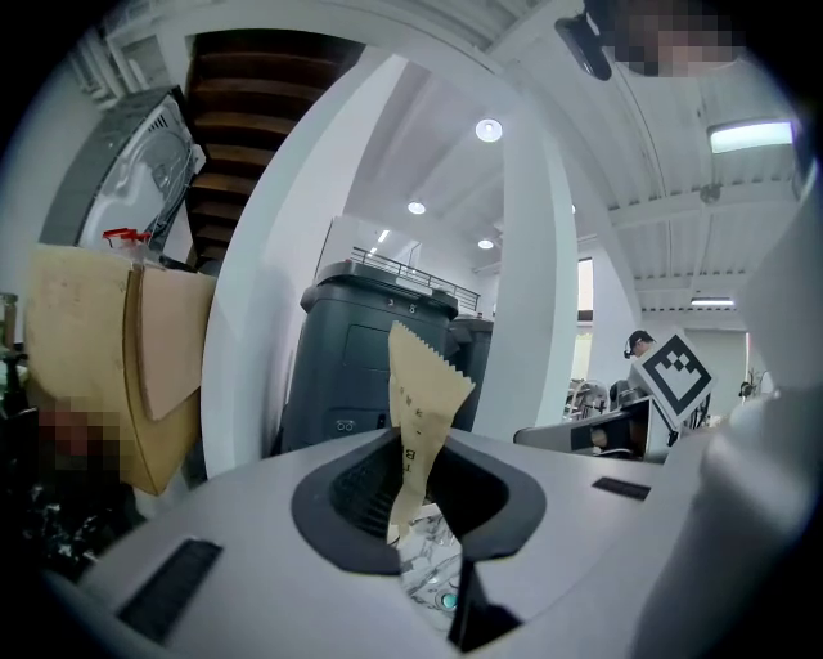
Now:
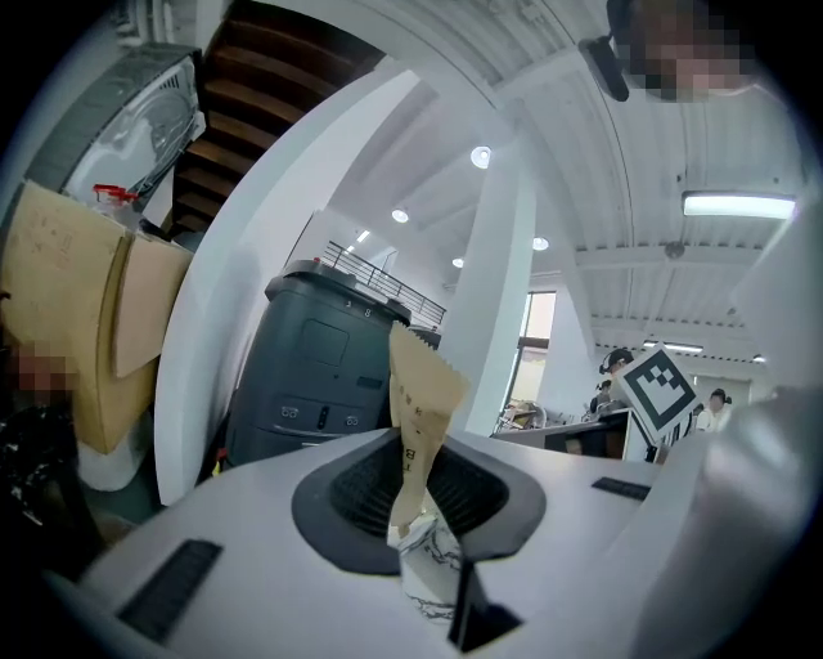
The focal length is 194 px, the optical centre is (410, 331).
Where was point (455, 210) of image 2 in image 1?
[472, 191]
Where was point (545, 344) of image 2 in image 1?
[590, 316]
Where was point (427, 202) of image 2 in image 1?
[441, 188]
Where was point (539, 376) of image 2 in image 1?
[587, 351]
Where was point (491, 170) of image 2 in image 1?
[507, 140]
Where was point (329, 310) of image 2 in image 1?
[371, 312]
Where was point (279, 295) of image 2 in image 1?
[316, 305]
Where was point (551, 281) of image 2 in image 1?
[587, 247]
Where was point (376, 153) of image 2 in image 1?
[379, 151]
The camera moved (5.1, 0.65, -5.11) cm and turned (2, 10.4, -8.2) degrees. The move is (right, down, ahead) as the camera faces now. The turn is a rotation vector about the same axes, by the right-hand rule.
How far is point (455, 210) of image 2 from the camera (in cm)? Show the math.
In image 1: (472, 191)
Lens distortion: too large to triangulate
Depth by eye ≈ 481.9 cm
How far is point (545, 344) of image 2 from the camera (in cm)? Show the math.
In image 1: (590, 316)
Lens distortion: too large to triangulate
Depth by eye ≈ 502.9 cm
